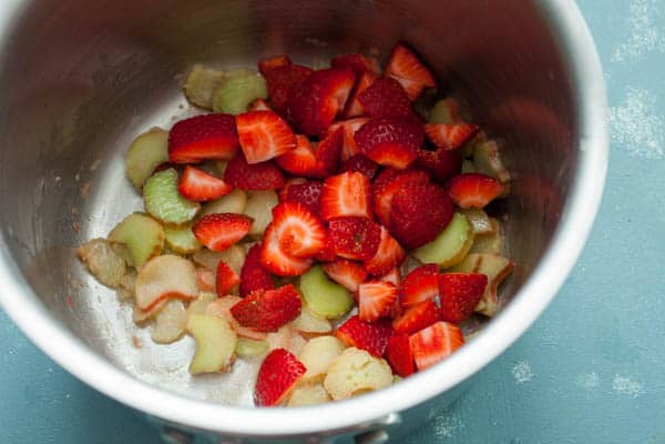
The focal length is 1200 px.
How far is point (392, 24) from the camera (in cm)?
47.4
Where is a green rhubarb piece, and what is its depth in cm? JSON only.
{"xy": [448, 243], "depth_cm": 44.8}
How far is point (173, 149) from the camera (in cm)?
46.6
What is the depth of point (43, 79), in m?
0.428
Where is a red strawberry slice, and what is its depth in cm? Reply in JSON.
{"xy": [203, 139], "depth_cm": 46.2}
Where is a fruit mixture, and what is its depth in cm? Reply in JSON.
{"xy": [310, 226], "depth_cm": 44.3}
